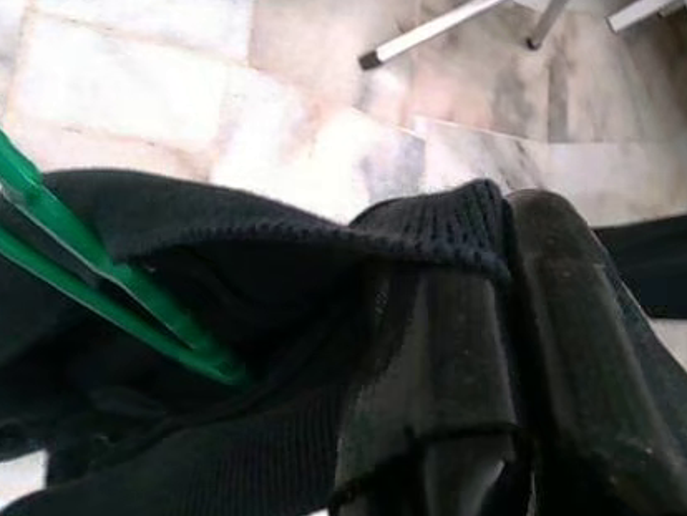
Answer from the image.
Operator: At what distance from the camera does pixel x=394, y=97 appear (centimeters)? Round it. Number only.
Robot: 106
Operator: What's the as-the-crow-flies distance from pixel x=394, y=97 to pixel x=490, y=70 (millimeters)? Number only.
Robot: 244
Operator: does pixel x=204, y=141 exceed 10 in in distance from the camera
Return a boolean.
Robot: True
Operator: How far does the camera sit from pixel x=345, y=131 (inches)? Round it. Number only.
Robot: 39
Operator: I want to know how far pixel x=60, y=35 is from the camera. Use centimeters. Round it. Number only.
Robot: 82
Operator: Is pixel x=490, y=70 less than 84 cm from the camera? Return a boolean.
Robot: False
